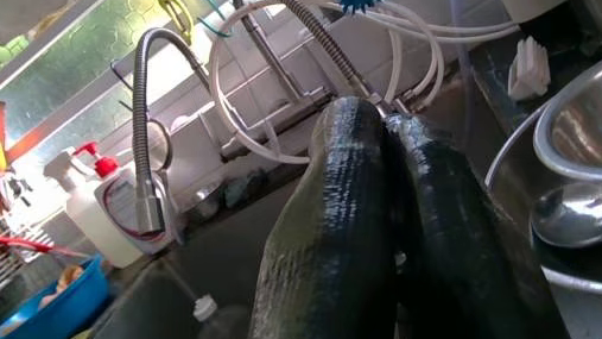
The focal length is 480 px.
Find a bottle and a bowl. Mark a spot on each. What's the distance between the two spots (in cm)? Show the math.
Bottle: at (84, 211), depth ≈ 72.5 cm
Bowl: at (48, 326), depth ≈ 56.9 cm
Difference across the image ≈ 11.7 cm
Depth difference = 72.5 − 56.9 = 15.6 cm
Straight-line distance = √(difference across the image² + depth difference²) = √(11.7² + 15.6²) = 19.5 cm
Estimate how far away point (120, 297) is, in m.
0.624
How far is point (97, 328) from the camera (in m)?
0.570
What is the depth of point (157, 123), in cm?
69.1
